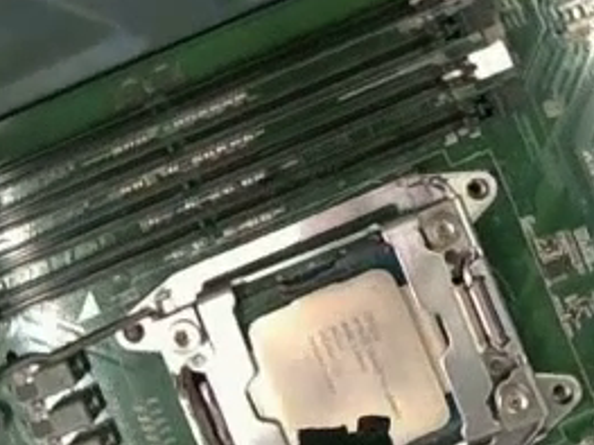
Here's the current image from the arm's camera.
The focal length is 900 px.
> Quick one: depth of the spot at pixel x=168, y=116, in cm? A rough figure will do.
The camera is 22 centimetres from the spot at pixel x=168, y=116.
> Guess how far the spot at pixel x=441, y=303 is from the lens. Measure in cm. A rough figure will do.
The spot at pixel x=441, y=303 sits about 22 centimetres away.
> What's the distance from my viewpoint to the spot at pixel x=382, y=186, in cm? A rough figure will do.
It's 23 centimetres away.
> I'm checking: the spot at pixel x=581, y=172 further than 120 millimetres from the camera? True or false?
True
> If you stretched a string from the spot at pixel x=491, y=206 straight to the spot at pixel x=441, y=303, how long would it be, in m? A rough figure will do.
About 0.03 metres, straight-line.
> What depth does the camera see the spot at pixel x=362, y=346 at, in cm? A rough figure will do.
It's 22 centimetres away.
